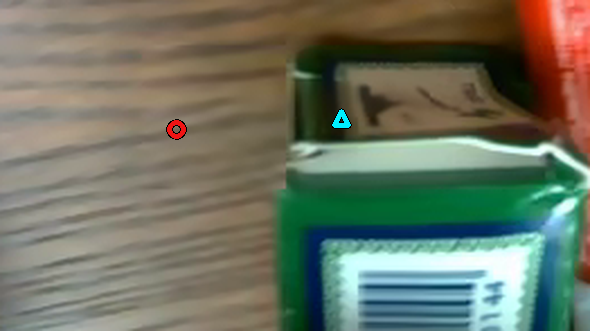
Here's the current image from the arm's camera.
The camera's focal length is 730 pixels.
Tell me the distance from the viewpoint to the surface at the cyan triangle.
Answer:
2.7 inches.
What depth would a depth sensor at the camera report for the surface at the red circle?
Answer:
3.5 inches.
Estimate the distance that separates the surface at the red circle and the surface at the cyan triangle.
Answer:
1.1 inches.
